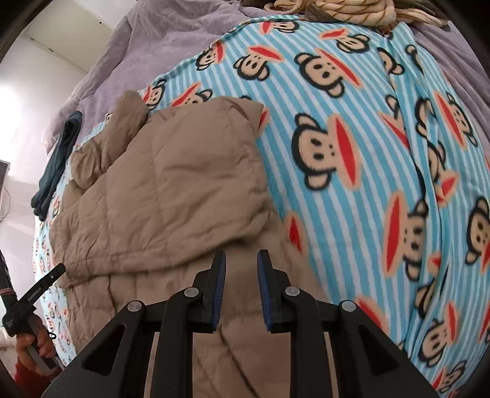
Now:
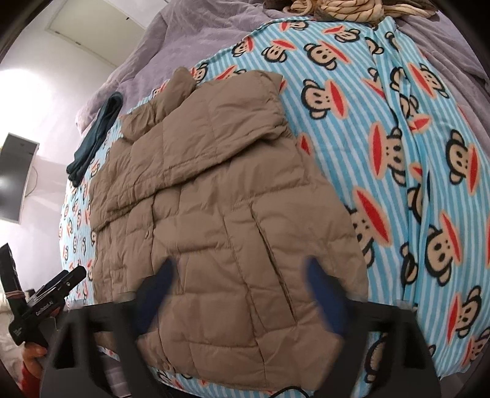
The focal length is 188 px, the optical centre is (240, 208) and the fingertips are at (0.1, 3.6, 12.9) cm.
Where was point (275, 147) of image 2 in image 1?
[251, 251]
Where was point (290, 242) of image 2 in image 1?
[267, 375]
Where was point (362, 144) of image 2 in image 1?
[376, 231]
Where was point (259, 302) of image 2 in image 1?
out of view
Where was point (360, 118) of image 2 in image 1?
[377, 185]
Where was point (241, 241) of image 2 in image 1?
[213, 364]
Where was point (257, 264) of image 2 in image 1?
[233, 389]
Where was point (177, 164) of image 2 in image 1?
[124, 252]
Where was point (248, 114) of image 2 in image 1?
[210, 188]
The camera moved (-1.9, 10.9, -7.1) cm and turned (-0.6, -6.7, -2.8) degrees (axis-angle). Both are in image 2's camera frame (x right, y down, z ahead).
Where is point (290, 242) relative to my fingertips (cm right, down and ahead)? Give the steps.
Same point in image 1: (267, 375)
Lens distortion: too large to triangulate
Depth ≈ 18.2 cm
Right of the camera ≈ 5.0 cm
Down from the camera ≈ 3.4 cm
From the fingertips = (right, down, depth) − fingertips = (5.0, 3.4, 18.2) − (0.1, 3.6, 12.9) = (4.9, -0.2, 5.3) cm
Is that point where the fingertips would close? no
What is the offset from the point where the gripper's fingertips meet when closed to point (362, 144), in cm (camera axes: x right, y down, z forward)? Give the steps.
Same point in image 1: (376, 231)
Lens distortion: too large to triangulate
Depth ≈ 19.5 cm
Right of the camera ≈ 15.8 cm
Down from the camera ≈ -8.3 cm
From the fingertips = (right, down, depth) − fingertips = (15.8, -8.3, 19.5) − (0.1, 3.6, 12.9) = (15.7, -11.9, 6.6) cm
Is that point where the fingertips would close? no
